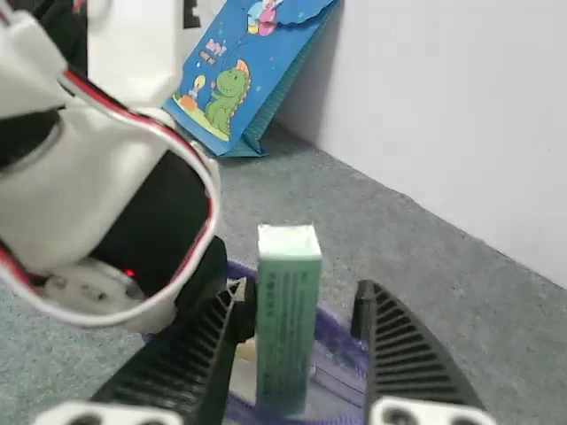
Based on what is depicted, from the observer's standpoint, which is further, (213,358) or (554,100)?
(554,100)

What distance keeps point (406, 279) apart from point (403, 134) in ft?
0.70

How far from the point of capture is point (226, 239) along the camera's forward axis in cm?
42.1

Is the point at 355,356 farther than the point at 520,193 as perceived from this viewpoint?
No

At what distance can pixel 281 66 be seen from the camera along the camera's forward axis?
55.0 centimetres

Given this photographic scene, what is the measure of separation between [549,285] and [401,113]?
25.7cm

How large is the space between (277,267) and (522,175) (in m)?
0.42

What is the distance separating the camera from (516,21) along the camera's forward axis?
0.39 metres

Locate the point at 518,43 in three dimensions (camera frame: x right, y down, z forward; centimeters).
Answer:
(22.2, -16.5, 39.1)

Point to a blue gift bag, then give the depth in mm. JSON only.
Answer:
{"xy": [247, 70], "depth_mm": 580}

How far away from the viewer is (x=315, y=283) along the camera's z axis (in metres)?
0.11

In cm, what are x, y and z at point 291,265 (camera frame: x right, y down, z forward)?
(0.0, 1.4, 10.9)

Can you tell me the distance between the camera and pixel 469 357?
33.0 cm

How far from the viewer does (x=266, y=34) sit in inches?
22.44

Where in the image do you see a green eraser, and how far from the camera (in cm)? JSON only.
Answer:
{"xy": [289, 319], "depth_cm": 11.5}

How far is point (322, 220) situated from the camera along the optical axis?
46.3 centimetres

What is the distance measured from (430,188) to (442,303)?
19.1 cm

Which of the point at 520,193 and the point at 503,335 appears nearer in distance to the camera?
the point at 503,335

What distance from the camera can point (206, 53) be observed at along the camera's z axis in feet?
2.07
